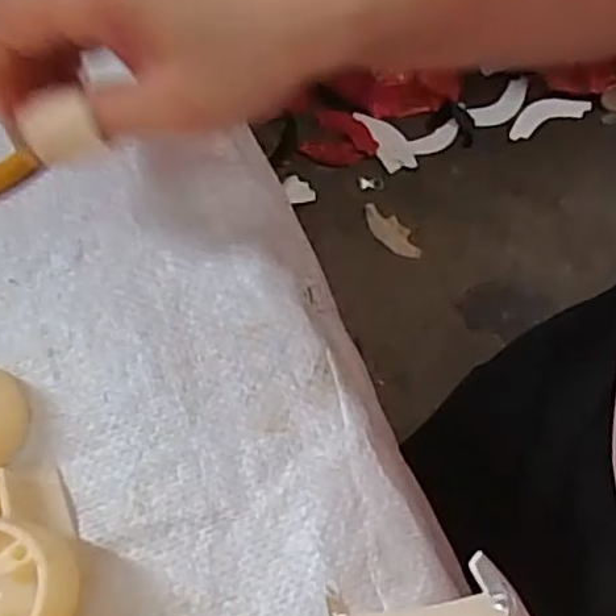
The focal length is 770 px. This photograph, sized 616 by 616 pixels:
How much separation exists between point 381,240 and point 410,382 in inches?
8.67

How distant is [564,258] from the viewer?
1.100 metres

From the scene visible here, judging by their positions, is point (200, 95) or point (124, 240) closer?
point (200, 95)

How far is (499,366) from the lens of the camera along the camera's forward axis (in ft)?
1.529

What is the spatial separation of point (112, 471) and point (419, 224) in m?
0.887

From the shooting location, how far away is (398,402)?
1.013 meters

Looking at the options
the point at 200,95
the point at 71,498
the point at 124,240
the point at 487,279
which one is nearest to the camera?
the point at 200,95

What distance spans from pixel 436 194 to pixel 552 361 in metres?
0.742

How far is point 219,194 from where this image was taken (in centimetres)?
32.9

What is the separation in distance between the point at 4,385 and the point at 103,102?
11.2cm

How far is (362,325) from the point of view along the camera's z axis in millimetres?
1056

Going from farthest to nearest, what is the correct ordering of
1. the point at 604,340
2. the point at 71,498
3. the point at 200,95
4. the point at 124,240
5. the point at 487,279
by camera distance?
the point at 487,279 > the point at 604,340 > the point at 124,240 > the point at 71,498 > the point at 200,95

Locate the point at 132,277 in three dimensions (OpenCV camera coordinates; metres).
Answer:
(-0.070, -0.012, 0.323)

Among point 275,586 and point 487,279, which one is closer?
point 275,586

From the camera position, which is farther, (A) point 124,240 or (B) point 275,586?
(A) point 124,240

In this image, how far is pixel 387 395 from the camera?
3.343 ft

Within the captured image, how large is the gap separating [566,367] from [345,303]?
0.656 meters

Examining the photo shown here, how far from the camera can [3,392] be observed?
0.978 feet

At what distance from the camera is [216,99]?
0.876 ft

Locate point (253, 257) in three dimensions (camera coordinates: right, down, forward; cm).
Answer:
(-2.1, -2.0, 31.7)

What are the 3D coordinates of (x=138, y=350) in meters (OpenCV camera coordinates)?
(-0.065, 0.017, 0.309)

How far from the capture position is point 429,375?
3.375ft

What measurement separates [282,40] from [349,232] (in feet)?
2.817
